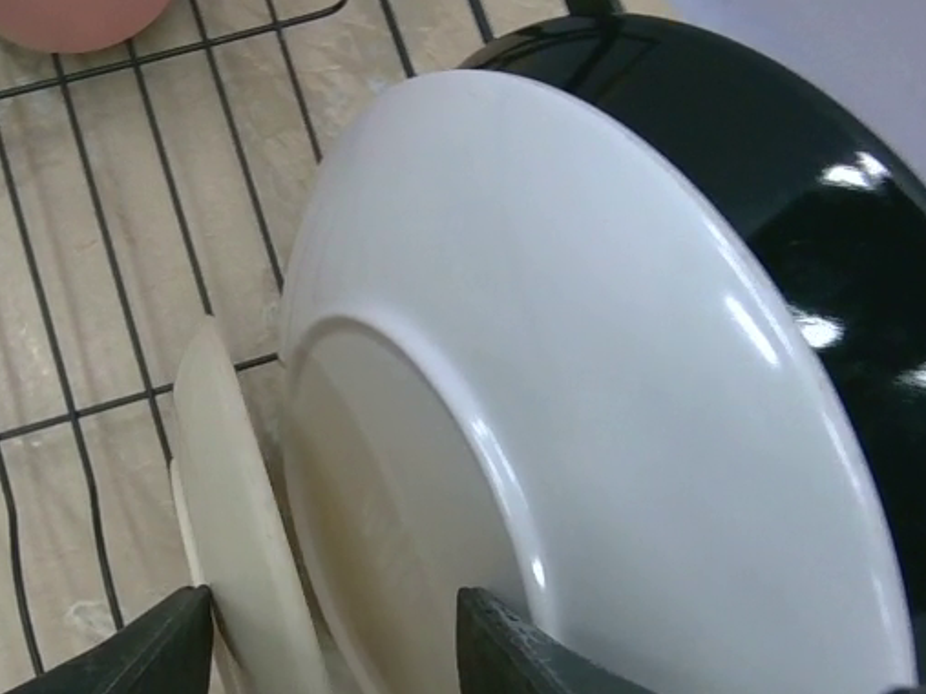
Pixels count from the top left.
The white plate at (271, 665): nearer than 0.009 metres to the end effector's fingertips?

No.

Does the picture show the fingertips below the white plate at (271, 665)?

No.

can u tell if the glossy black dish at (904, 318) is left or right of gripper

right

